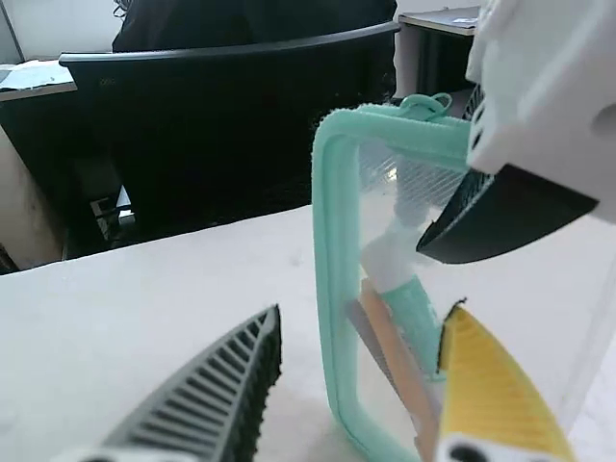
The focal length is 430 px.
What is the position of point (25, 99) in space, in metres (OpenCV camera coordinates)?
(-0.807, -0.377, 1.241)

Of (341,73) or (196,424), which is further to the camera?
(341,73)

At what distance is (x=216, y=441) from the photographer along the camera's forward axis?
0.082 metres

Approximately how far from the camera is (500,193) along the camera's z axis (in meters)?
0.112

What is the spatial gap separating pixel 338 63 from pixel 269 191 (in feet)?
0.755

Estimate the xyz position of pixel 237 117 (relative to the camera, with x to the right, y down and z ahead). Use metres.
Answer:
(-0.100, -0.160, 0.611)

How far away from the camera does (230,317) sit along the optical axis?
374mm

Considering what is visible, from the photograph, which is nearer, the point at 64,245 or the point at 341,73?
the point at 341,73

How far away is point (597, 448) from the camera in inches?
10.09

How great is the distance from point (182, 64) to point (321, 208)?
0.420 metres

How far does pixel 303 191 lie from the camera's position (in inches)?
28.81

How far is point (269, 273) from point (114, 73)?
33.4 cm

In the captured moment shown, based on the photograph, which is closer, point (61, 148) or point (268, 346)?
point (268, 346)

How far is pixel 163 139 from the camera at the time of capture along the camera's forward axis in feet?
2.026

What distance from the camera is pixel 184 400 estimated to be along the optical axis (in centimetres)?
9.0

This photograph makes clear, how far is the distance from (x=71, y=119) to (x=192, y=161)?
87.4 cm

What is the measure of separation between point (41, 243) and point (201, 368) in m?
1.200

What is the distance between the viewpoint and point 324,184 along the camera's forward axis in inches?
7.77

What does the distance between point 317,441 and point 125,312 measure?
21.2cm

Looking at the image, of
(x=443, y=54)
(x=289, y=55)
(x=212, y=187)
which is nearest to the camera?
(x=289, y=55)

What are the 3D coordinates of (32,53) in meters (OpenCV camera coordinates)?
(-1.025, -0.662, 1.611)

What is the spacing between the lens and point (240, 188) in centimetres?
70.2

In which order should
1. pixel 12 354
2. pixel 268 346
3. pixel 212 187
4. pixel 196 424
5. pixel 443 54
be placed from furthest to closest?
pixel 443 54 → pixel 212 187 → pixel 12 354 → pixel 268 346 → pixel 196 424
